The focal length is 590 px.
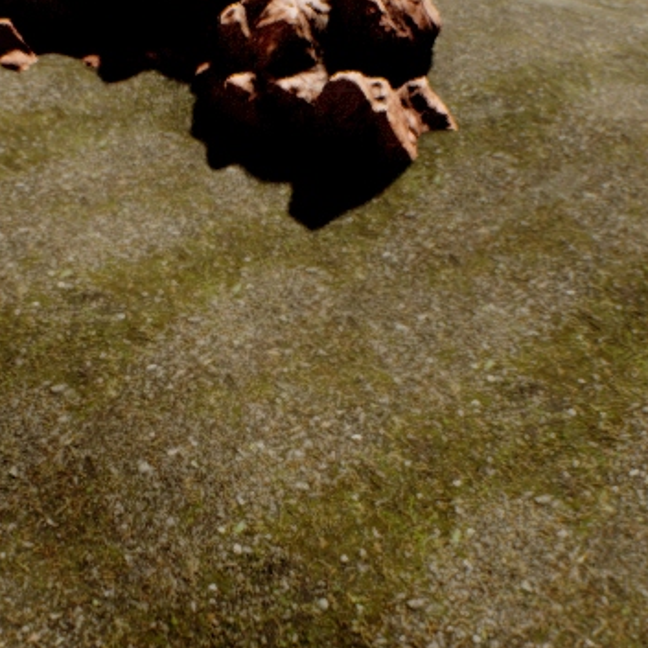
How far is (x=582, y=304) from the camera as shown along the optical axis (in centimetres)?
678

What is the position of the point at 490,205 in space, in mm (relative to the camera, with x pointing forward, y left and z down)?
(7466, -1900, -1396)

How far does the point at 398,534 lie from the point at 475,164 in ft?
15.8

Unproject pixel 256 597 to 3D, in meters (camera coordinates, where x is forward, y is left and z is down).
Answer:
(4.57, 0.55, 2.17)

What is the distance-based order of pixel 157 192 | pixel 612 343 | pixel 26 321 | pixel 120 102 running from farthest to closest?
pixel 120 102 > pixel 157 192 > pixel 612 343 > pixel 26 321

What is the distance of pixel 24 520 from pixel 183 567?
145 cm

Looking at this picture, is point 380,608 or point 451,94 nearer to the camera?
point 380,608

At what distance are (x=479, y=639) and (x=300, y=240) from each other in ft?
14.3

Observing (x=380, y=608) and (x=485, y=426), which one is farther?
(x=485, y=426)

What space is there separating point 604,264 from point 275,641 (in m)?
5.26

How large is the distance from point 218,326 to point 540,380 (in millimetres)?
3218

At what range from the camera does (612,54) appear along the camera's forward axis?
10129 millimetres

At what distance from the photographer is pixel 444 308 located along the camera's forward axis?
260 inches

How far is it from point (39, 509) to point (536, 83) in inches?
326

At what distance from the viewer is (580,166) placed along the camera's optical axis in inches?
310

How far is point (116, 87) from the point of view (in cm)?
844

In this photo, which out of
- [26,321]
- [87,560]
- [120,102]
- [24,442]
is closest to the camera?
[87,560]

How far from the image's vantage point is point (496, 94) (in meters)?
8.61

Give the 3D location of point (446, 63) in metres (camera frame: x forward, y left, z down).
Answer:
(9.00, -1.67, -3.73)

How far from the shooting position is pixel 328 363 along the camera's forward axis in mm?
5951

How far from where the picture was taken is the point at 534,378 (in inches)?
244

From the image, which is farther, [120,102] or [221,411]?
[120,102]

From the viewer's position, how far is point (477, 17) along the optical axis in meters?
10.2
